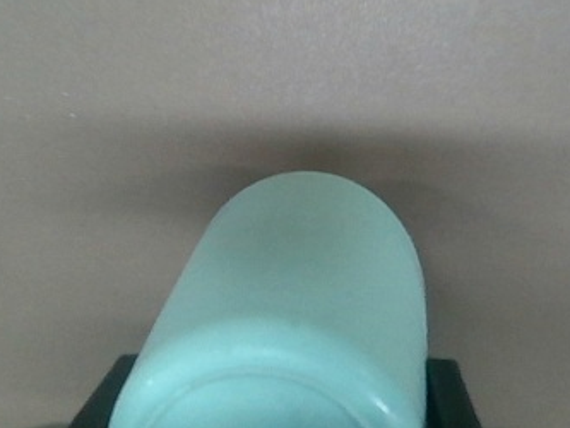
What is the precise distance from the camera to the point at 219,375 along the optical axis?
0.115 meters

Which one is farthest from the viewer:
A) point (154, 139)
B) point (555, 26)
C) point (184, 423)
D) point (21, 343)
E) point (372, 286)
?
point (21, 343)

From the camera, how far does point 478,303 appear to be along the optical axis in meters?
0.212

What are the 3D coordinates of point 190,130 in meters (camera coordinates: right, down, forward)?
(-0.029, -0.027, 0.211)

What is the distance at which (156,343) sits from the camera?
4.95 inches

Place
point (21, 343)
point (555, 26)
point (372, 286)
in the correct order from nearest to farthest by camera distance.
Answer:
point (372, 286), point (555, 26), point (21, 343)

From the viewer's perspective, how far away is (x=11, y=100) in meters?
0.216

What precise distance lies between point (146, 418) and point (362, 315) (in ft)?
0.138

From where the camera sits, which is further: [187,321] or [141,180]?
[141,180]

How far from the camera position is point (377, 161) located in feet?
0.676

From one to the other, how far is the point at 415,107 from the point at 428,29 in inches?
0.94

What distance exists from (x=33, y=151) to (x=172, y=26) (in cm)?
6.1

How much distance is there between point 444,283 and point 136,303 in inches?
3.97

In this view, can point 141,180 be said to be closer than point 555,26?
No

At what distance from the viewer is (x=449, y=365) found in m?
0.150

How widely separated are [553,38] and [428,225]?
6.9cm

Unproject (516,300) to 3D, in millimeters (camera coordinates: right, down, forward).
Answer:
(74, 28, 210)

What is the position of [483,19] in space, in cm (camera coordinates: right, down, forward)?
(6.0, -5.9, 19.3)

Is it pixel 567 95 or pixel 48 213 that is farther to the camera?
pixel 48 213

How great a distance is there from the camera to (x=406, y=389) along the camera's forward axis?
11.9 cm

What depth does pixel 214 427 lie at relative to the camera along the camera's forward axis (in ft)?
0.384

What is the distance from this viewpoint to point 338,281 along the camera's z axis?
0.440 feet

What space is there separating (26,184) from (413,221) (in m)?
0.126
